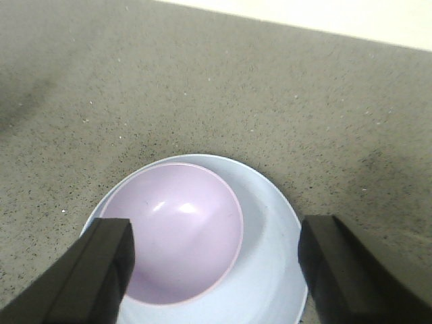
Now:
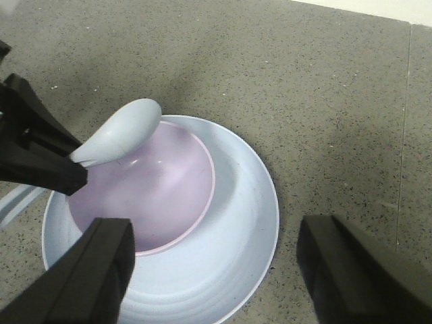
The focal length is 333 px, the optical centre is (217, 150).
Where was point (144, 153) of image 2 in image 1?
[171, 195]
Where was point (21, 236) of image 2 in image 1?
hidden
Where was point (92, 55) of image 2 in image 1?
[123, 88]
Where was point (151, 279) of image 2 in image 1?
out of view
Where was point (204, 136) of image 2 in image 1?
[231, 177]
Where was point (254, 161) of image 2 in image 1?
[282, 204]
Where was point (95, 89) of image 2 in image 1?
[125, 123]
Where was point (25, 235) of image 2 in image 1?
hidden
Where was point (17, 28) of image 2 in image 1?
[52, 60]
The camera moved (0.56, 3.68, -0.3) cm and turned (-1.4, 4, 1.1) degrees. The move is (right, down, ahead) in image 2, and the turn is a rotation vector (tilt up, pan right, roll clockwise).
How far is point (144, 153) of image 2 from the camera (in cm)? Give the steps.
In image 1: (171, 195)
Lens distortion: small
Corrected for the turn = (171, 195) rotated by (1.4, -4, -1.1) degrees = (148, 188)
Disparity in y = 188 − 153 = 35 px
Pixels from centre = 188 − 150 = 38 px
Depth = (focal length × move down − pixels from centre × move ahead) / disparity = (333 × 3.68 − 38 × (-0.3)) / 35 = (1225.44 − (-11.4)) / 35 = 1236.84 / 35 = 35.3 cm
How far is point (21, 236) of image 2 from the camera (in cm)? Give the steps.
In image 1: hidden, so can't triangulate
Depth ≈ 34.0 cm
